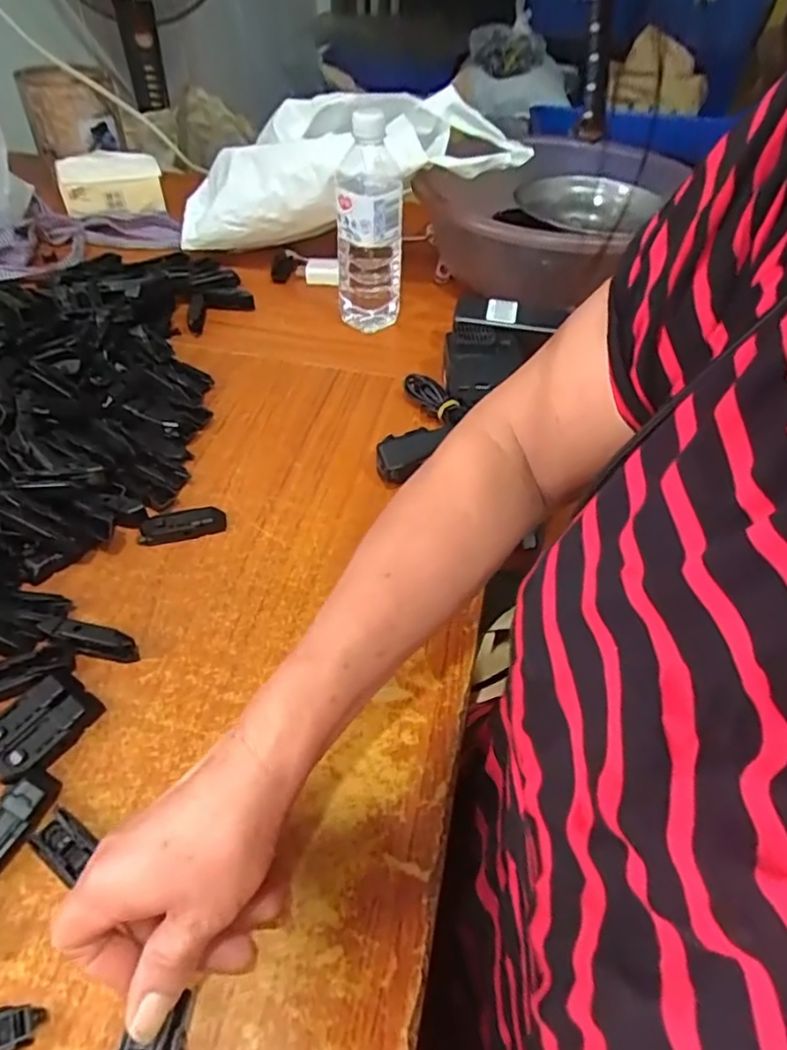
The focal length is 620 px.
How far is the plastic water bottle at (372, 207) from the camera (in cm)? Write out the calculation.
Edges: (368, 109), (368, 333)
True size ≈ 24.4 cm
Size in the image = 333 - 109 = 224 px
Distance from the camera = focal length · true size / size in the image = 620 · 24.4 / 224 = 67.5 cm
